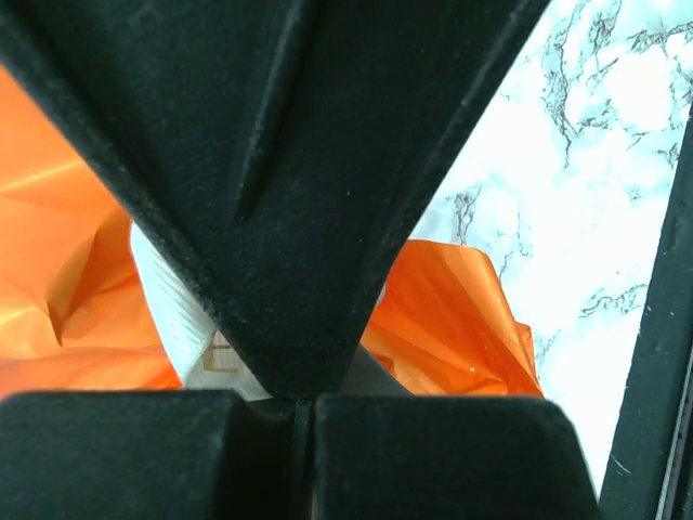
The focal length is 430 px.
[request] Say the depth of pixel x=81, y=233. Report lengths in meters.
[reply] About 0.162 meters.
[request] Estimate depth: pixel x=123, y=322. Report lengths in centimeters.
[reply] About 15.5 centimeters.
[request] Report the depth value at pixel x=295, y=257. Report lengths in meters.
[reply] About 0.065 meters.
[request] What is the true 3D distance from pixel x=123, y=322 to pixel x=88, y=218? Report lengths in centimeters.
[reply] About 4.6 centimeters.
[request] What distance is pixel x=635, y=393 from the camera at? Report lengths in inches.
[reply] About 9.0 inches.
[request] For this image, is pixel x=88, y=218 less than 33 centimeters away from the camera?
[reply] Yes.
